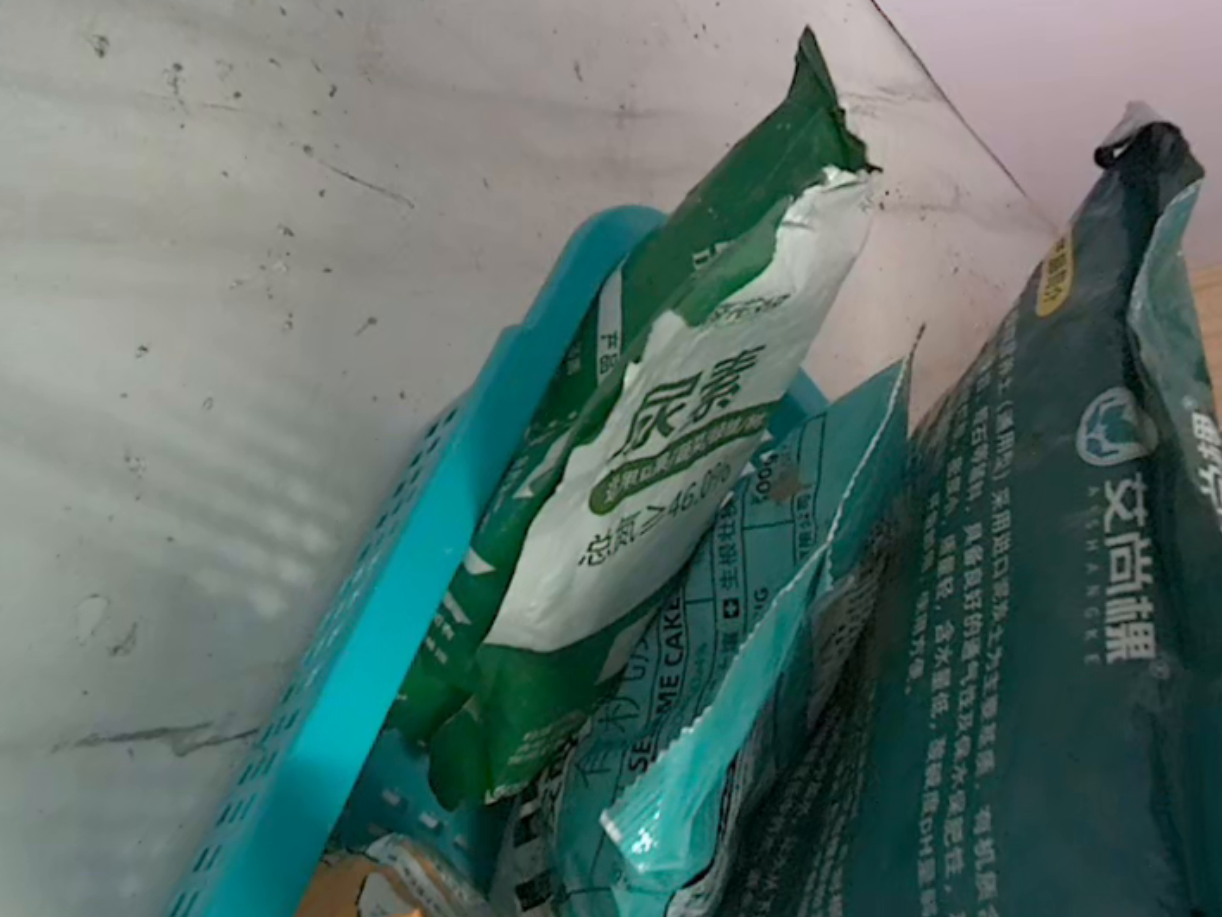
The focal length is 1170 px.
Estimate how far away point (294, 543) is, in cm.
34.0
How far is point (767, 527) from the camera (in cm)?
30.5
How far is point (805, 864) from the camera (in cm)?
26.6
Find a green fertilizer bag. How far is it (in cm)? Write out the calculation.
Location: (527, 670)
Opposite edges: (442, 795), (834, 88)
Size in pixels = √((834 − 442)² + (795 − 88)²) = 808 px
True size ≈ 21.1 cm
Distance = focal length × true size / size in pixels = 1170 × 21.1 / 808 = 30.6 cm
